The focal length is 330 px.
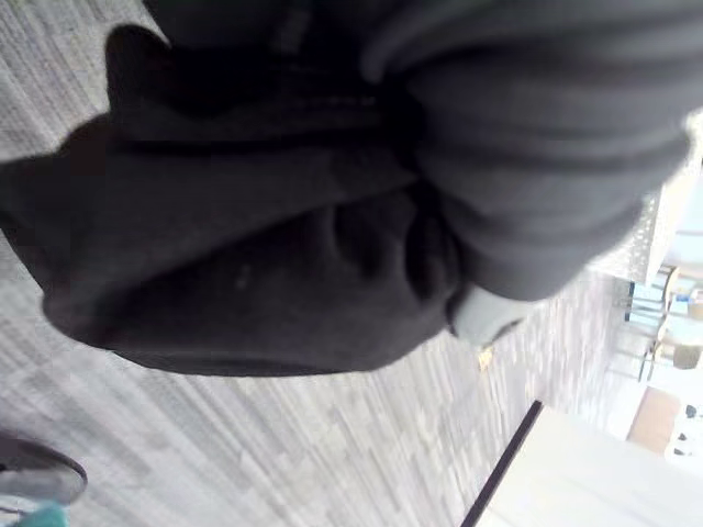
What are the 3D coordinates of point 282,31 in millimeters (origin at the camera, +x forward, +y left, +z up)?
(72, 17, 52)

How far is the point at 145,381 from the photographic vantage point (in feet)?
2.084

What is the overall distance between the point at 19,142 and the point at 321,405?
2.649 ft

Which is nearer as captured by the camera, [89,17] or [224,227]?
[224,227]

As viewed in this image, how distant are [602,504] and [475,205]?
2.269 m

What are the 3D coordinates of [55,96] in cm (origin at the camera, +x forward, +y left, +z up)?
(44.0, 40.8, 23.7)

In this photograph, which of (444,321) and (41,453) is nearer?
(444,321)

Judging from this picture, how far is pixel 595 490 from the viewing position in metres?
1.688

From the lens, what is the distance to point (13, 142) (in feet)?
1.383

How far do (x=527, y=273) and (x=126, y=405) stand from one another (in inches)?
29.93

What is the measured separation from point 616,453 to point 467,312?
2.377 m

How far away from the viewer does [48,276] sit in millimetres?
96

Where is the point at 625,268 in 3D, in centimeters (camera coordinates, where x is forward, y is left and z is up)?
(50.9, -40.3, 0.8)

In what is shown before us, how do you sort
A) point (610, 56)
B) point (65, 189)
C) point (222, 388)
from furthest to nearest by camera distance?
point (222, 388)
point (65, 189)
point (610, 56)

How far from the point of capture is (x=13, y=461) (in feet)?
1.632

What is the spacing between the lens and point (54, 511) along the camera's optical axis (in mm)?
535

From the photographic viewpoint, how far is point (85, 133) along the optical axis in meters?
0.066

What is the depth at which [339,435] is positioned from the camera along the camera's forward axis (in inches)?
38.77

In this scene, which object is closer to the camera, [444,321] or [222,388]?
[444,321]

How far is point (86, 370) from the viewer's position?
1.832 ft

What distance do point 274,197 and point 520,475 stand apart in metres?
2.291

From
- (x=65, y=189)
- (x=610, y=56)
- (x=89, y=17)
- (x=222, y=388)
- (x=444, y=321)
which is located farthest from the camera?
(x=222, y=388)

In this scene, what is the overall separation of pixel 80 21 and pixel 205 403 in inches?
27.09
